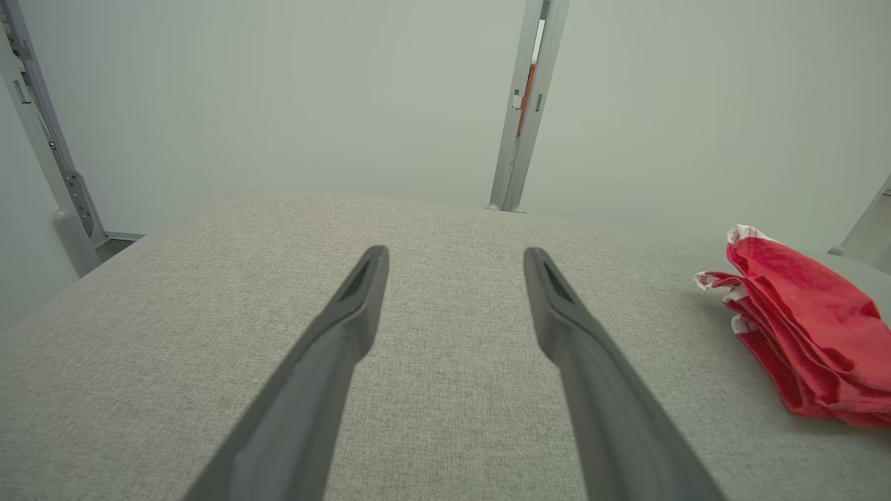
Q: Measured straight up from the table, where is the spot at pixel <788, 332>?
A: It's 3.9 centimeters up.
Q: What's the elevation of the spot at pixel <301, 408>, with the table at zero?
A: Its height is 14.1 centimeters.
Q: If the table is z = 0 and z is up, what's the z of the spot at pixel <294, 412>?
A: Its height is 14.2 centimeters.
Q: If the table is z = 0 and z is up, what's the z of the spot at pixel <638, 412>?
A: It's 14.8 centimeters up.
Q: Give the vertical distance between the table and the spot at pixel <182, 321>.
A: It's 0.0 centimeters up.
